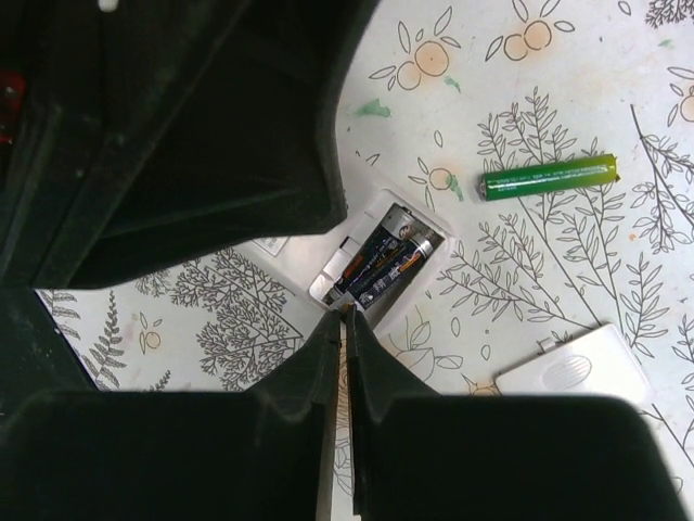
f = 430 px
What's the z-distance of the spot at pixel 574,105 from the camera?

Estimated at 14.8cm.

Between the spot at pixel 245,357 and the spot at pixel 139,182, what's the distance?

Estimated: 11.9cm.

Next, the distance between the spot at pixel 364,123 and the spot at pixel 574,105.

Approximately 7.4cm.

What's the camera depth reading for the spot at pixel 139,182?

Approximately 7.5cm.

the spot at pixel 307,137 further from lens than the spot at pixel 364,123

no

